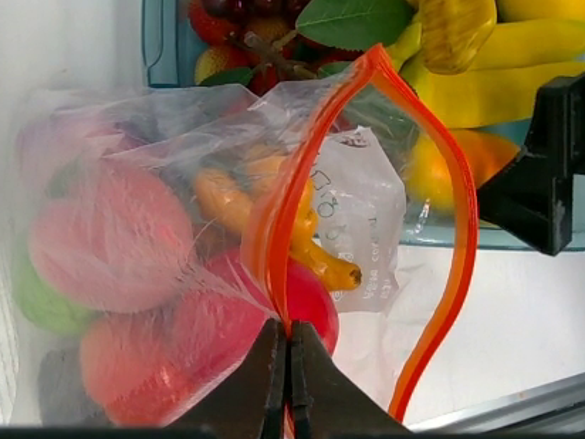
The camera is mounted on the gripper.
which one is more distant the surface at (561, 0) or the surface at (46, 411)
The surface at (561, 0).
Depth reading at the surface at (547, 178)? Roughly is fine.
Approximately 31 cm.
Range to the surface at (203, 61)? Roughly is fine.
Approximately 34 cm.
